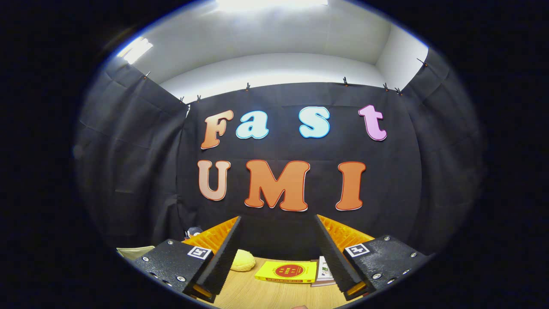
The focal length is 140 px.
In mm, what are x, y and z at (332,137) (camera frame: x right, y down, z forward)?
(307, -148, 756)

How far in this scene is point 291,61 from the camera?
1666 mm

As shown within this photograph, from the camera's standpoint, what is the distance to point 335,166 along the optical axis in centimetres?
71.6

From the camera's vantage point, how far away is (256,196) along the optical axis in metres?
0.788

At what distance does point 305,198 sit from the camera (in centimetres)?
71.8

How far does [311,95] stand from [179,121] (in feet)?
3.721

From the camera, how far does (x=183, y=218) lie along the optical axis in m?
0.898

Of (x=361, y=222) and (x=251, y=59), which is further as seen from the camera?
(x=251, y=59)

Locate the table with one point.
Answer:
(275, 294)

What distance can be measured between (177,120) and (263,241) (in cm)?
129.1

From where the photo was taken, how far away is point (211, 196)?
0.881 m

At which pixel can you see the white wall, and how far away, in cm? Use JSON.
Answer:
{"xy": [275, 65], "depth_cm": 168.3}

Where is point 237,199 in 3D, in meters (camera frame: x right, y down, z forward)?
(-0.256, 0.283, 0.819)

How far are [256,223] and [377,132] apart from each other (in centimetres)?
96.4

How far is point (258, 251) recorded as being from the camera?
691mm

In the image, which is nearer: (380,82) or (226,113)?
(226,113)

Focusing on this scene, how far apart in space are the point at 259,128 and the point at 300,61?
1.740 metres

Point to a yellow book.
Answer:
[286, 271]

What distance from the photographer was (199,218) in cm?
88.1

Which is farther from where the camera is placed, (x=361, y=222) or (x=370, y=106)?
(x=370, y=106)

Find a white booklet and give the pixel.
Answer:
(325, 274)
